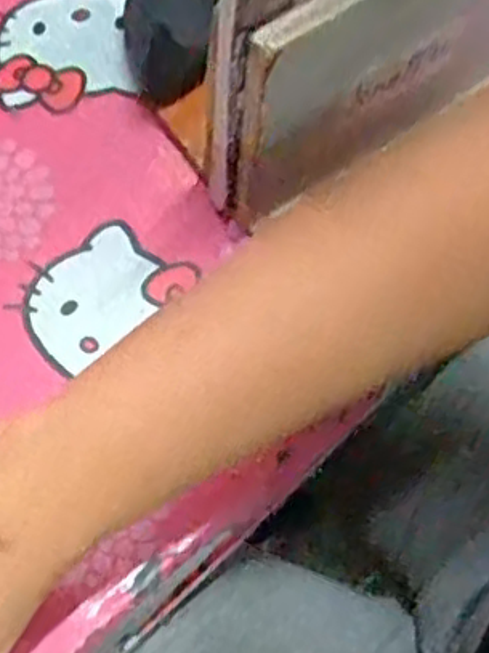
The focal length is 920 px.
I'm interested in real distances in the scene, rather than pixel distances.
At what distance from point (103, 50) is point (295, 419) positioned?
0.774 ft

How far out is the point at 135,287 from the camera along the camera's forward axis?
41.1cm

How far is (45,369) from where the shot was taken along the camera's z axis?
39.3cm

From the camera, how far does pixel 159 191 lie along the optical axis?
0.431 m

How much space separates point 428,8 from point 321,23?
65mm

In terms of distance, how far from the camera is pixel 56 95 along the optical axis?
447 millimetres

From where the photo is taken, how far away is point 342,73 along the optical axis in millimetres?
359

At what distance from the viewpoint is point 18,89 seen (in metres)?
0.449

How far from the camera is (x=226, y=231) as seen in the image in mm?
422

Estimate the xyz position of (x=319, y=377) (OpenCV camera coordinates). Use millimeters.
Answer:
(25, 18, 314)

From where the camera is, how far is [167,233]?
0.422 metres

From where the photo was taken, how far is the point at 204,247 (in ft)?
1.373

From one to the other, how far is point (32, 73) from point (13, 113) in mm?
24

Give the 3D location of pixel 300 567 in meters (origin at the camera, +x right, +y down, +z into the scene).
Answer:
(0.032, 0.139, 0.522)

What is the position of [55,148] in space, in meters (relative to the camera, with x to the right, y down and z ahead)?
(-0.089, -0.082, 0.434)

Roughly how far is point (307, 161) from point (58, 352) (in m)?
0.134

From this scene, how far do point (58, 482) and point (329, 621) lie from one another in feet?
0.749
